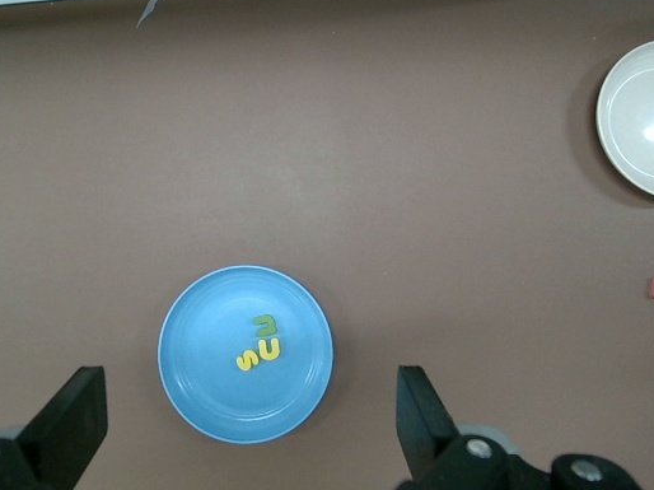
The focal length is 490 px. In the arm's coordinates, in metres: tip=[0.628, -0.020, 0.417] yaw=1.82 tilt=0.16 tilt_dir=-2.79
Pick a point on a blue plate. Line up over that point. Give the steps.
Blue plate: pixel (244, 344)
Where the gripper would land: (282, 268)
Offset right in the picture ≈ -0.046 m
Offset up in the picture ≈ -0.086 m
Picture right, in the arm's axes = (cos(yaw), sin(yaw)) = (cos(1.82), sin(1.82)) = (-0.247, 0.969)
Picture up, in the arm's axes = (-sin(yaw), cos(yaw)) = (-0.969, -0.247)
Move = offset right × picture right + offset up × picture up = -0.046 × (-0.247, 0.969) + (-0.086) × (-0.969, -0.247) = (0.095, -0.023) m
New position = tip + move = (0.628, -0.020) + (0.095, -0.023) = (0.723, -0.043) m
Distance to move = √(0.095² + (-0.023)²) = 0.098 m
Lined up already (within 0.02 m)? 0.098 ≥ 0.02, so no
